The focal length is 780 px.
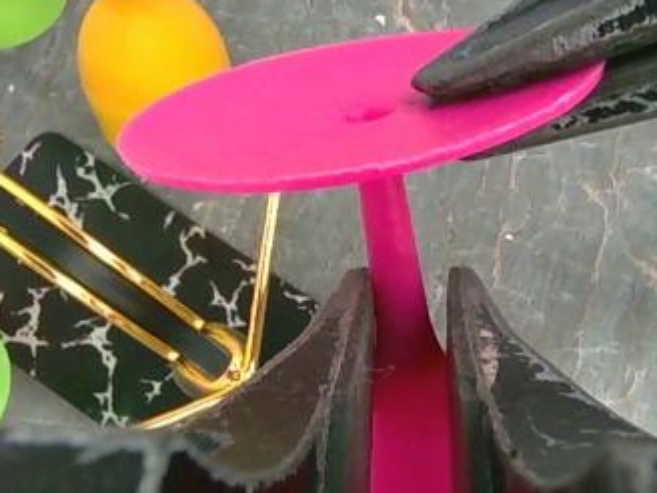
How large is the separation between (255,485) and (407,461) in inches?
3.18

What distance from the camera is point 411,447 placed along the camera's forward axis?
12.2cm

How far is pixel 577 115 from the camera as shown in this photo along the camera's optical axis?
10.9cm

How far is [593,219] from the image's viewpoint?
22.21 inches

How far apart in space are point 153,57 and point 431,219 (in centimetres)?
25.3

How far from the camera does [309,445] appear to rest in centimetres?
7.1

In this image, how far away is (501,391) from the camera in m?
0.086

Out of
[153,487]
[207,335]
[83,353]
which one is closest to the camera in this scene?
[153,487]

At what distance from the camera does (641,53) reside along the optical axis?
0.103m

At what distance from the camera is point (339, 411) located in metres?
0.083

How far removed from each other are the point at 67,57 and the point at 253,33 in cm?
14.4

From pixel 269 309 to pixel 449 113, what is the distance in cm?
43.4

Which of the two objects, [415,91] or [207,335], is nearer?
[415,91]

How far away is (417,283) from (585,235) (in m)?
0.464

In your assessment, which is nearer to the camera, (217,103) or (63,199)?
(217,103)

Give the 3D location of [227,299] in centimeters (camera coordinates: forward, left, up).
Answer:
(54.3, 6.6, -3.5)

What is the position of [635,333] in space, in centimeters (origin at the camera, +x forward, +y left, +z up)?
(53.9, -21.8, -6.2)

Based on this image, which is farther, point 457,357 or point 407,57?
point 407,57

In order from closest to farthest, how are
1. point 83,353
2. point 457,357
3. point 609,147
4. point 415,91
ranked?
point 457,357 < point 415,91 < point 83,353 < point 609,147

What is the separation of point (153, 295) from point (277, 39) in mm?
375

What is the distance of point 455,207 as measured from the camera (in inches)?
22.51

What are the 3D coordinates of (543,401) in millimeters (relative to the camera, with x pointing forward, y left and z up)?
(82, -23, -16)

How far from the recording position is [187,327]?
30.0 centimetres
